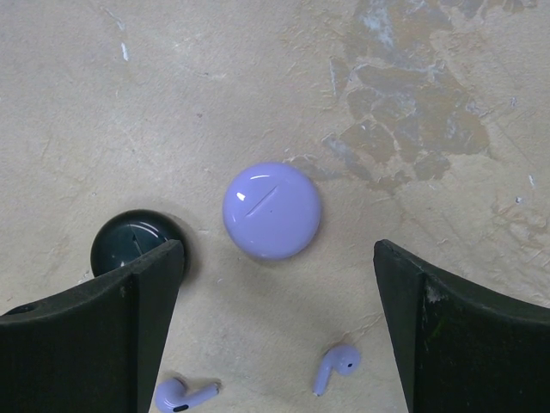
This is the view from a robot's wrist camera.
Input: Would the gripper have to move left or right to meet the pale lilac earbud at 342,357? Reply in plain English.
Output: Hmm, right.
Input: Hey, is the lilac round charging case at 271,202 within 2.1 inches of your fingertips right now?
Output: yep
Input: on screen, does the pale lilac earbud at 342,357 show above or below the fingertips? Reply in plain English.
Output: The pale lilac earbud at 342,357 appears below the fingertips in the 2D image.
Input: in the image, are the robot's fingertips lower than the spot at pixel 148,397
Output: Nope.
